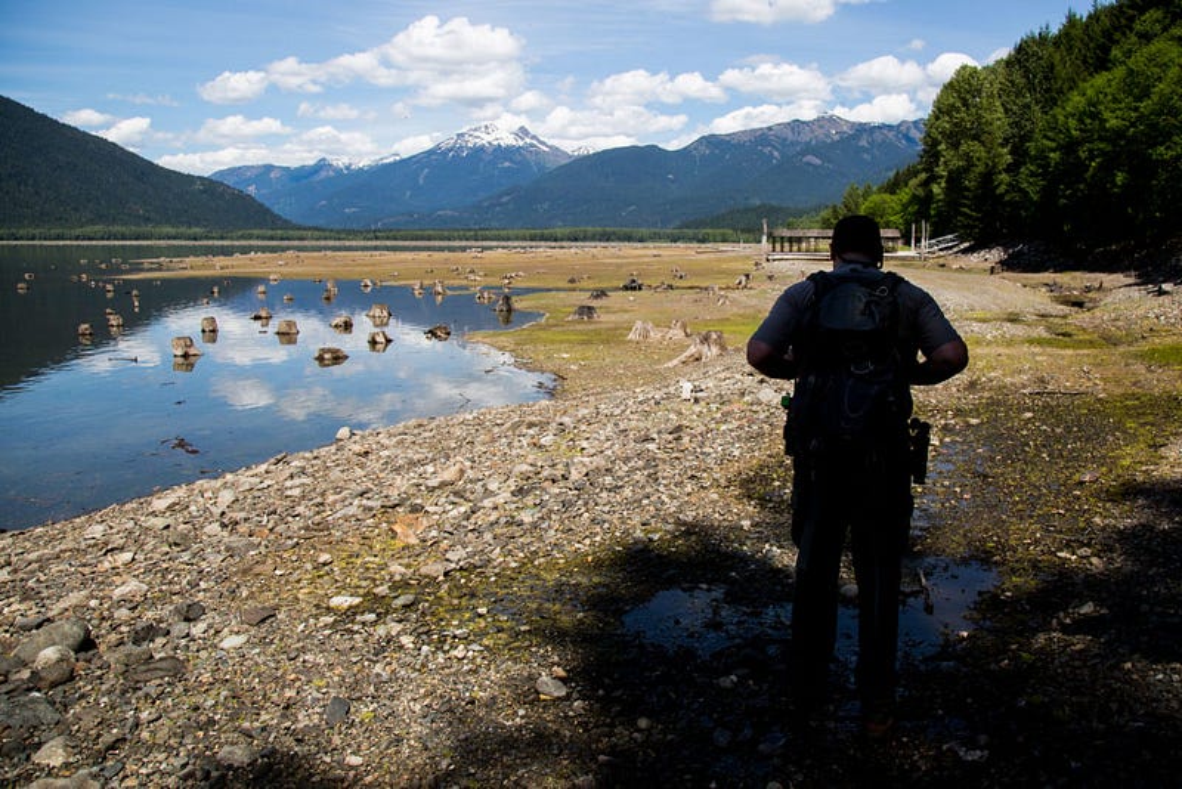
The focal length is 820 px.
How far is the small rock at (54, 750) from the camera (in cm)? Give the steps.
Edges: (32, 756), (72, 756)
Physical size ≈ 32.9 cm
Size in pixels = 72 − 32 = 40 px
Depth = focal length × physical size / size in pixels = 820 × 32.9 / 40 = 674.5 cm
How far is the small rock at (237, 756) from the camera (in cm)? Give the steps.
Edges: (216, 756), (257, 756)
Physical size ≈ 34.1 cm
Size in pixels = 257 − 216 = 41 px
Depth = focal length × physical size / size in pixels = 820 × 34.1 / 41 = 682.0 cm
